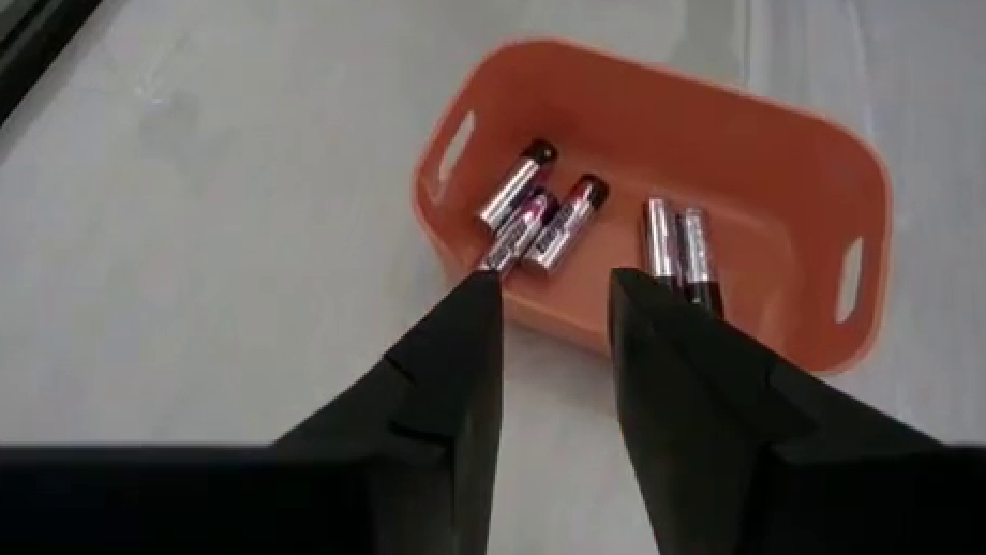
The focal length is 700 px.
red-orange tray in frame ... yes
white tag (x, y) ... no white tag in view
